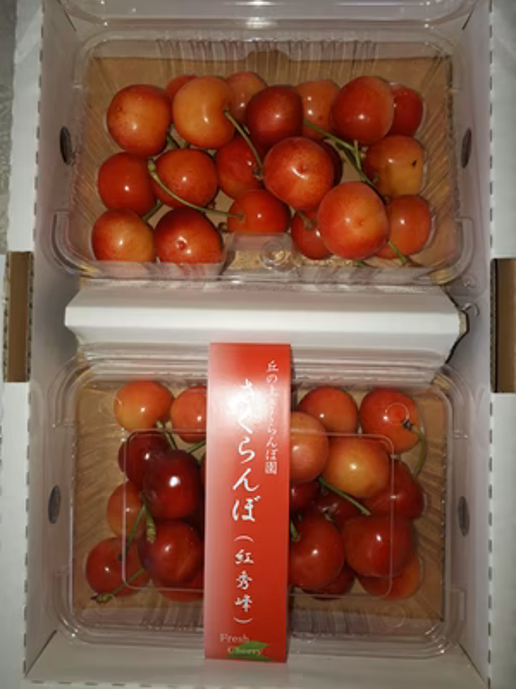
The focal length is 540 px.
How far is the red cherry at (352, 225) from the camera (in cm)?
20.6
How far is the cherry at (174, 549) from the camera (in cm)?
20.8
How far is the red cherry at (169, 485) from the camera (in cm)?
20.8
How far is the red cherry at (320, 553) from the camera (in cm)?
20.8
